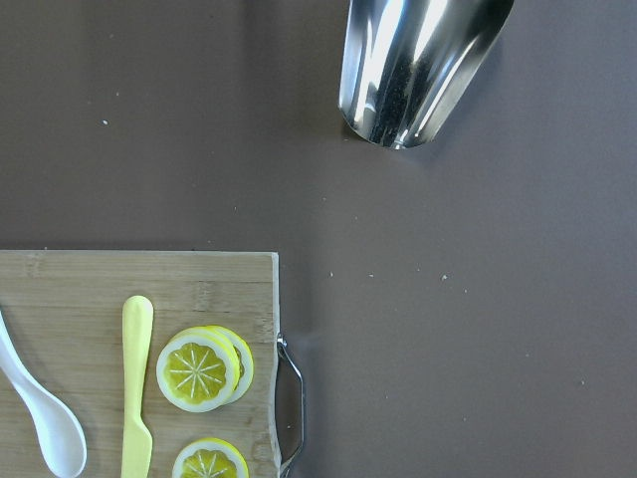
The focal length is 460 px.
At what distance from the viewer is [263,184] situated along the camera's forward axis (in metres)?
0.339

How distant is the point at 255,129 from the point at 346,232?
0.100 m

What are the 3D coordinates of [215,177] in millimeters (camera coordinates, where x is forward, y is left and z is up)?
(342, 78, 44)

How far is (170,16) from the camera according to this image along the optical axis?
0.336 meters

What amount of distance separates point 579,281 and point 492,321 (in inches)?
2.57

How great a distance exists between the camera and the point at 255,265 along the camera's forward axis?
32.8 cm

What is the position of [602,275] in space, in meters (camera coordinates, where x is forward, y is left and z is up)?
(0.317, -0.195, -0.026)

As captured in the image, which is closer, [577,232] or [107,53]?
[577,232]

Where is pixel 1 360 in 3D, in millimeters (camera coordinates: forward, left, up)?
(338, 235, -91)

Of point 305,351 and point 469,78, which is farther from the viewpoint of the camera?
point 305,351

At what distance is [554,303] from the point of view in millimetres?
322

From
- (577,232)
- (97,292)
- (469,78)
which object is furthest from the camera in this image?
(97,292)

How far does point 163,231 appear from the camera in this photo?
0.350 metres

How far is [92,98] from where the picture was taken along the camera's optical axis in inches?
13.71

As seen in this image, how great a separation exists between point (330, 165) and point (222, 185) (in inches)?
3.23

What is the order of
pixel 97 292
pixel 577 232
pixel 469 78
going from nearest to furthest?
pixel 469 78 < pixel 577 232 < pixel 97 292

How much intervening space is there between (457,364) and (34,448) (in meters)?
0.331

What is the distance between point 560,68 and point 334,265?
0.204 metres

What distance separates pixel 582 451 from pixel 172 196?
0.352 metres

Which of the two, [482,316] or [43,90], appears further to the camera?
[43,90]

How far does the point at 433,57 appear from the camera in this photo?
0.291m

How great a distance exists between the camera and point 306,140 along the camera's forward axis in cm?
33.2

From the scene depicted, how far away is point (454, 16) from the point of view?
28.5 centimetres
